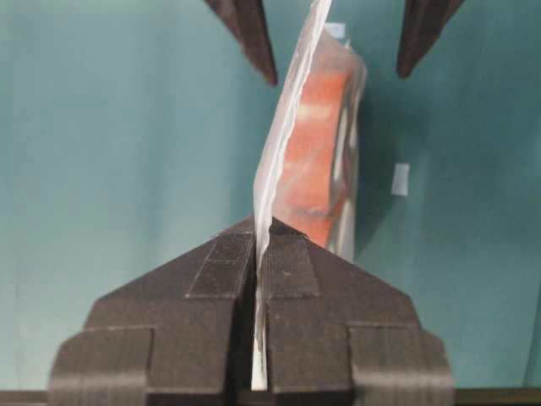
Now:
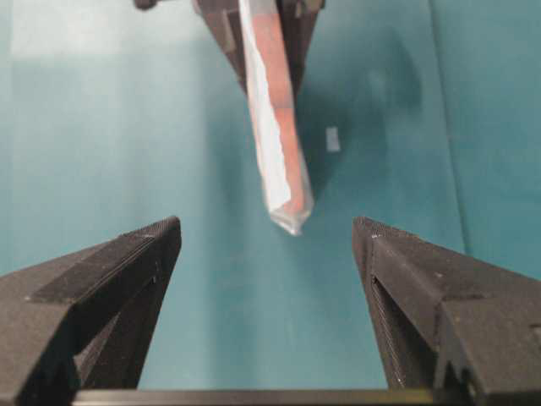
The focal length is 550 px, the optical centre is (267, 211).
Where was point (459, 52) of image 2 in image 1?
out of view
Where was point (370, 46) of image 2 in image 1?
[484, 56]
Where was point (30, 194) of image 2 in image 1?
[31, 180]
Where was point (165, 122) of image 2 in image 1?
[193, 117]
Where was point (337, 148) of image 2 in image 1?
[405, 191]
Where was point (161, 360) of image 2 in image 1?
hidden
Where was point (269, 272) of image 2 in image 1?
hidden
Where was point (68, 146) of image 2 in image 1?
[74, 128]
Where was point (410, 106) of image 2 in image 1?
[516, 154]
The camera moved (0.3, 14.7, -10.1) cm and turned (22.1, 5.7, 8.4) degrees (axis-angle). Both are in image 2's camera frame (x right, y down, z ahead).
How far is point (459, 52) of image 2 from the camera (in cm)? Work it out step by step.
Match in image 1: out of view, so can't triangulate
Depth: about 41.4 cm
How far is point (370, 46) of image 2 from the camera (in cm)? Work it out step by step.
Match in image 1: (484, 56)
Lens distortion: small
With the camera's turn undone = (484, 56) rotated by (-22.1, -5.7, -8.4) degrees = (407, 249)
Parallax in y = 249 - 46 = 203 px
Pixels from centre = 249 - 211 = 38 px
Depth = (focal length * move down - pixels from centre * move ahead) / parallax = (550 * 14.7 - 38 * (-10.1)) / 203 = (8085 - (-383.8)) / 203 = 8468.8 / 203 = 41.7 cm
